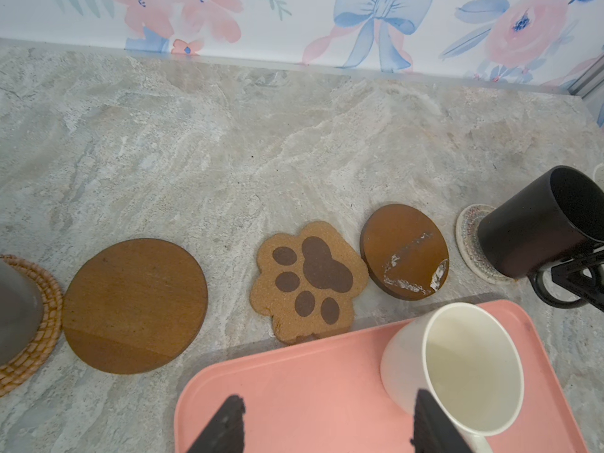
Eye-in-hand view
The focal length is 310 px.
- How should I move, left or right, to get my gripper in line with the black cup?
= right
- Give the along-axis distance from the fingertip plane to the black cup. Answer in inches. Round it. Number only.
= 8
